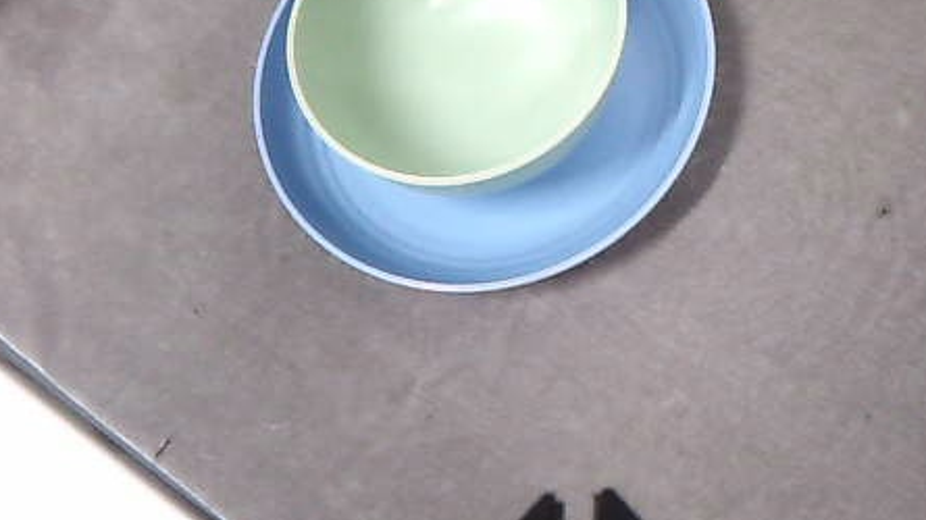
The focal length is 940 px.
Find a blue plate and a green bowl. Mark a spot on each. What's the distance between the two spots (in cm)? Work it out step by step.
Blue plate: pixel (417, 238), depth ~ 41.8 cm
Green bowl: pixel (454, 42), depth ~ 43.8 cm
Difference in the image plane ~ 9.4 cm
Depth difference = 43.8 - 41.8 = 2.0 cm
Straight-line distance = sqrt(difference in the image plane**2 + depth difference**2) = sqrt(9.4**2 + 2.0**2) = 9.6 cm
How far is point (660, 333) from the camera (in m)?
0.397
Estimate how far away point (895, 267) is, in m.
0.389
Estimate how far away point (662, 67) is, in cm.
42.1
